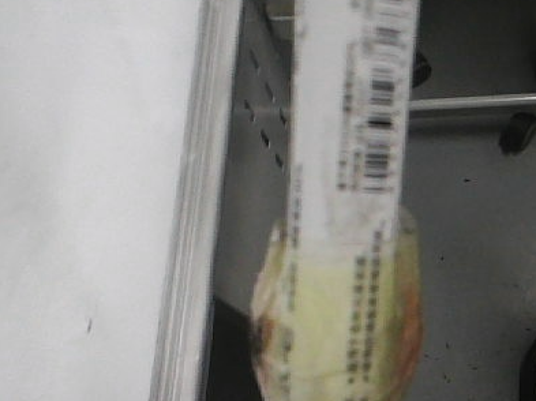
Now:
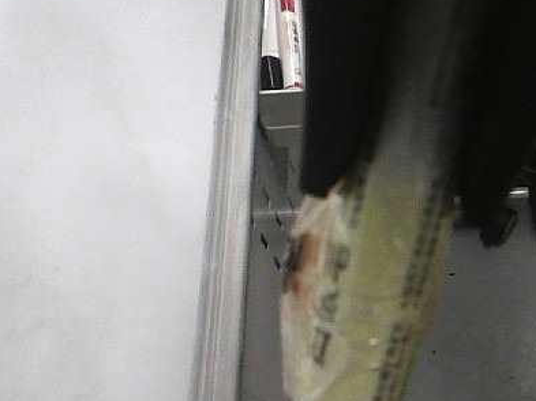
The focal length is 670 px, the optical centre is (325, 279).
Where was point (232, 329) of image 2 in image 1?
[209, 220]
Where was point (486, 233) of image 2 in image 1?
[505, 140]
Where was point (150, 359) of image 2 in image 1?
[127, 245]
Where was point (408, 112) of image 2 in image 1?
moved
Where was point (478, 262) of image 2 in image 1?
[494, 169]
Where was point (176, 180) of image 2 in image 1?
[157, 68]
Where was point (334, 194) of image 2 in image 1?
moved
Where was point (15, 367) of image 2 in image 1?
out of view
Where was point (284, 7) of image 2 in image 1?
out of view
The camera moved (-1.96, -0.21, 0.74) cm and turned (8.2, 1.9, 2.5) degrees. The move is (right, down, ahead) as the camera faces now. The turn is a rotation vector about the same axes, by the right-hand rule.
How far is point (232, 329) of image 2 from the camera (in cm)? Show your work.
In image 1: (209, 220)
Lens distortion: small
Without the rotation = (209, 220) rotated by (-8.2, -1.9, -2.5) degrees = (186, 322)
Parallax in x = 186 - 232 = -46 px
Pixels from centre = 186 - 325 = -139 px
Depth = (focal length * move right - pixels from centre * move ahead) / parallax = (670 * (-1.96) - (-139) * 0.74) / (-46) = (-1313.2 - (-102.86)) / (-46) = -1210.34 / (-46) = 26.3 cm
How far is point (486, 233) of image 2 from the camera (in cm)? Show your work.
In image 1: (505, 140)
Lens distortion: small
Without the rotation = (505, 140) rotated by (-8.2, -1.9, -2.5) degrees = (474, 232)
Parallax in x = 474 - 486 = -12 px
Pixels from centre = 474 - 325 = 149 px
Depth = (focal length * move right - pixels from centre * move ahead) / parallax = (670 * (-1.96) - 149 * 0.74) / (-12) = (-1313.2 - 110.26) / (-12) = -1423.46 / (-12) = 118.6 cm
